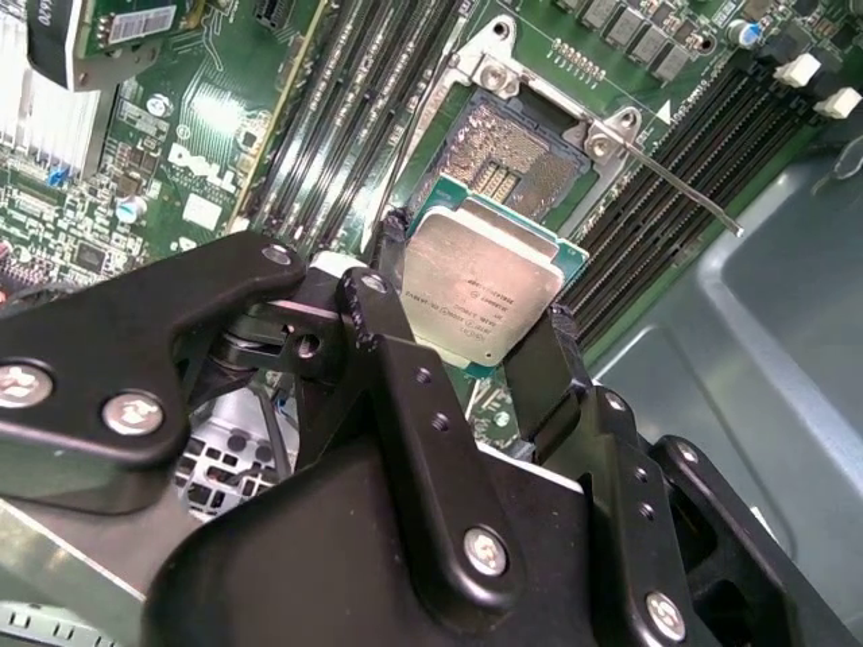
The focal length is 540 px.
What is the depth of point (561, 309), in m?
0.15
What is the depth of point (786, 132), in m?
0.19
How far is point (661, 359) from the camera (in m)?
0.22
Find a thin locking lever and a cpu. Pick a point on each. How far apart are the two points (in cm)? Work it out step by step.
Thin locking lever: at (691, 194), depth ~ 19.9 cm
Cpu: at (479, 286), depth ~ 14.5 cm
Offset across the image ~ 9.3 cm
Depth offset = 19.9 - 14.5 = 5.4 cm
Total distance = sqrt(offset across the image**2 + depth offset**2) = sqrt(9.3**2 + 5.4**2) = 10.8 cm
